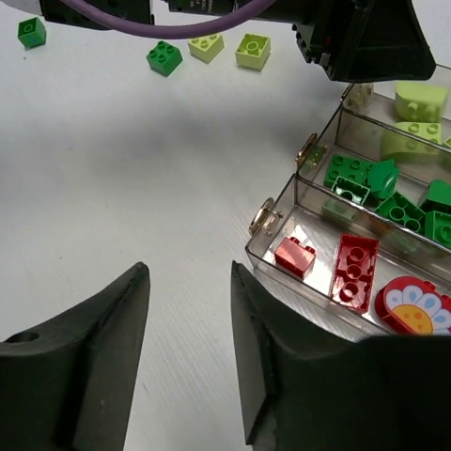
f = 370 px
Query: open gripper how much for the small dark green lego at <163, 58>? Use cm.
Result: About 3.6 cm
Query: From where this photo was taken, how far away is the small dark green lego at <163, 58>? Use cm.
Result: About 45.1 cm
